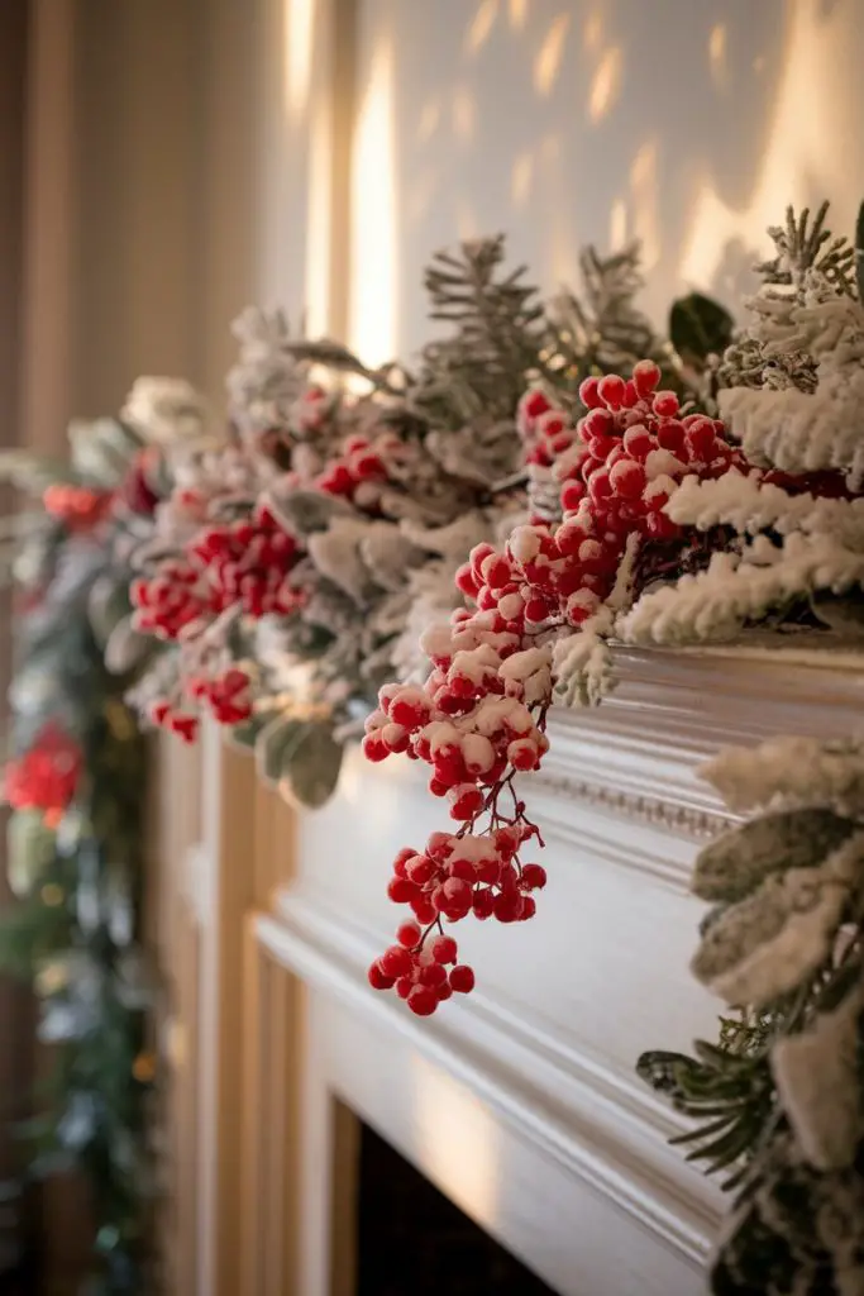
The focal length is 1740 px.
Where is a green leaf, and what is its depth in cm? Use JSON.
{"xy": [765, 852], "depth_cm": 51.7}
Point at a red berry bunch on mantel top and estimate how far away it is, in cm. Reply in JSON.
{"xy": [515, 656], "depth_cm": 56.7}
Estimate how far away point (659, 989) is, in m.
0.741
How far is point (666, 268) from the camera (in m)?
0.848
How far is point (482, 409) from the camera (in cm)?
79.1
